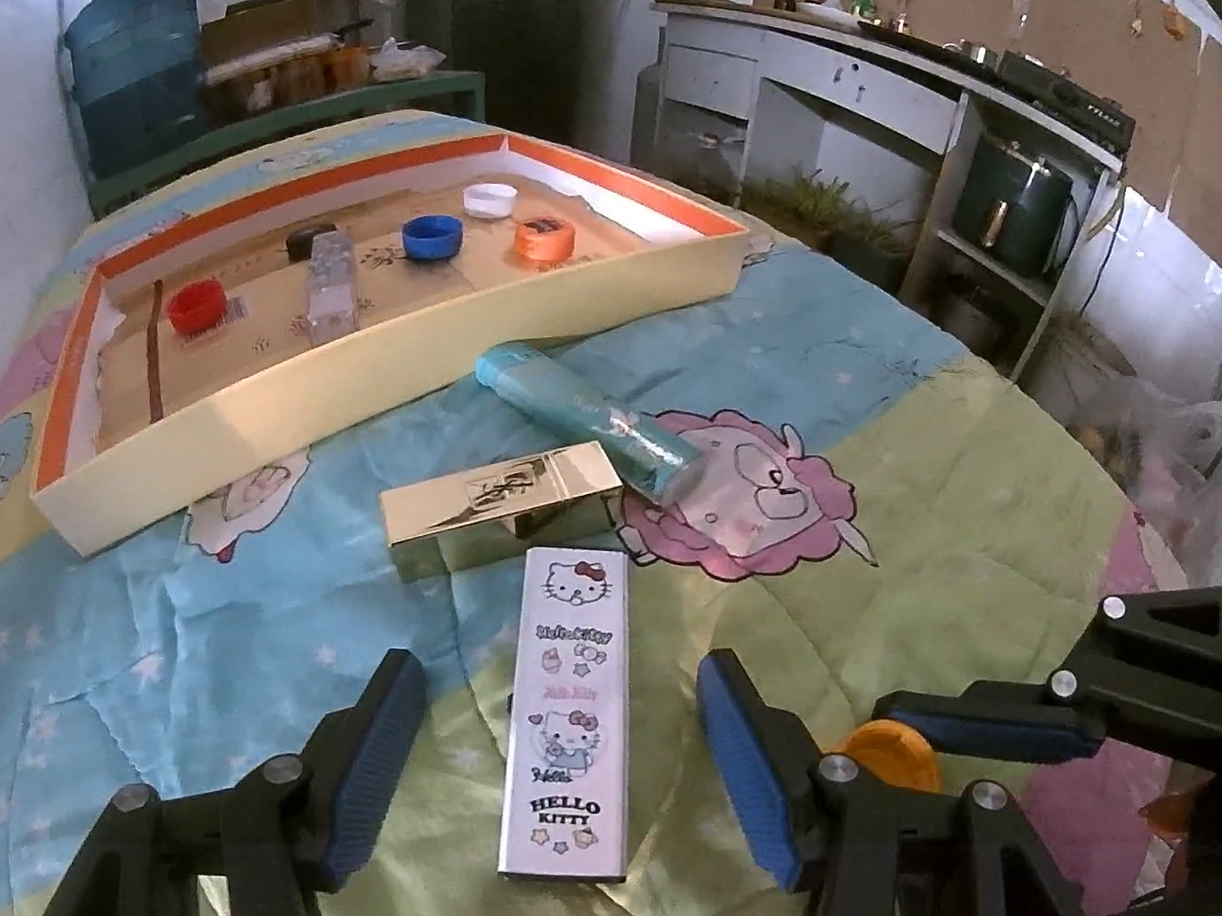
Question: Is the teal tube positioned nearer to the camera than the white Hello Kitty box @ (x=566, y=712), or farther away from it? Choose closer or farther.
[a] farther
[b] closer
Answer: a

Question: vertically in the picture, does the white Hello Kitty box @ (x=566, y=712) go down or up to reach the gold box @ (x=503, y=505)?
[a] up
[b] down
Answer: a

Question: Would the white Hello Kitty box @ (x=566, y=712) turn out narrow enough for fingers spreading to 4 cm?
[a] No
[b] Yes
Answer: b

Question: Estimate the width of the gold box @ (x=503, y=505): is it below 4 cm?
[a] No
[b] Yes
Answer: b

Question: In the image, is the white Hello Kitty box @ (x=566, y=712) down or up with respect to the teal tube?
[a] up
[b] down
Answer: b

